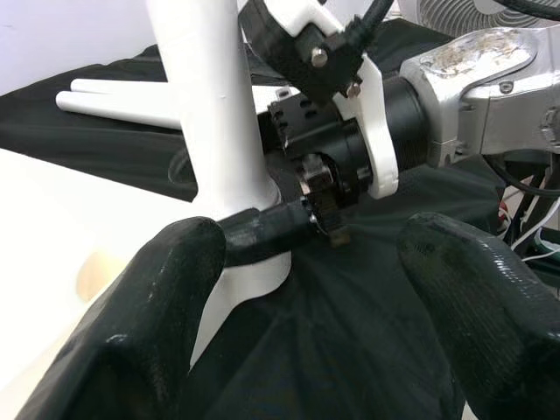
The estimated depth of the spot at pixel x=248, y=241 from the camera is 16.1 cm.
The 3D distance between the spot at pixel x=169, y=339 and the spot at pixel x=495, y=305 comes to 5.8 cm.
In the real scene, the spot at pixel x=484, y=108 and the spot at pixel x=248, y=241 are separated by 11.6 cm, point to point.
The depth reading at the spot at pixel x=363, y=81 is 13.8 cm.
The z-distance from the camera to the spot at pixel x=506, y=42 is 15.0 cm.
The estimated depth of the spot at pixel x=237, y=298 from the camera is 20.4 cm.
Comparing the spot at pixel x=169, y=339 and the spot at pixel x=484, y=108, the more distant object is the spot at pixel x=484, y=108.
